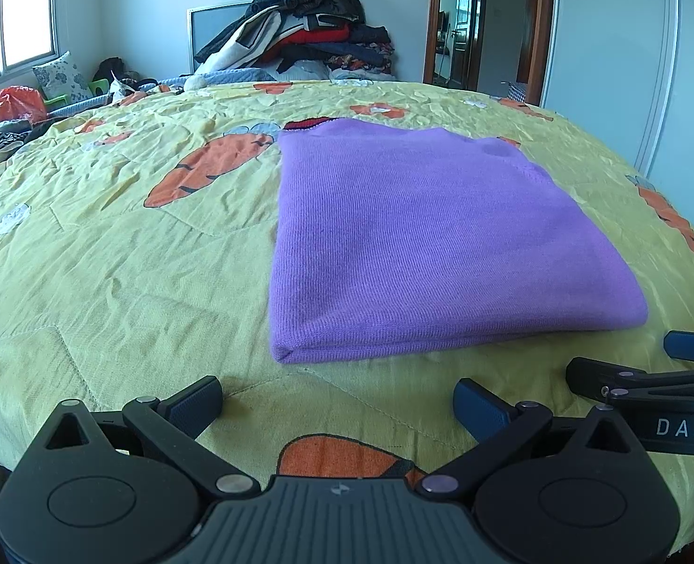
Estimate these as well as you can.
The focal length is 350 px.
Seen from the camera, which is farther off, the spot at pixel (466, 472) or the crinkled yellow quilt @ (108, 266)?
The crinkled yellow quilt @ (108, 266) is deeper.
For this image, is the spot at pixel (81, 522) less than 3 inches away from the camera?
Yes
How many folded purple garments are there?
Just one
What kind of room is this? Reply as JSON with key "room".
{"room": "bedroom"}
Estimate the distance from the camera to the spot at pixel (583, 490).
I'd say 1.9 inches.
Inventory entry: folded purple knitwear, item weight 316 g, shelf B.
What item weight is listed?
316 g
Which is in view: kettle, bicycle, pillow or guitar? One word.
Pillow
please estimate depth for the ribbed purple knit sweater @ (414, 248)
7.7 inches from the camera.
